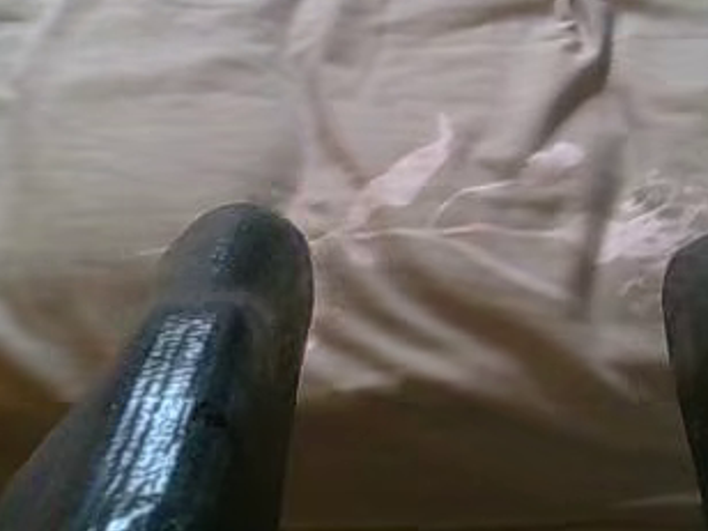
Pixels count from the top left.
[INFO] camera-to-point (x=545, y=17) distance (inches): 17
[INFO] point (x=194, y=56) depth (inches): 18
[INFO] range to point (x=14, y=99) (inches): 18
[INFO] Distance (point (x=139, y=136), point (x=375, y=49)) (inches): 5
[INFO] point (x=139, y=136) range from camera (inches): 17
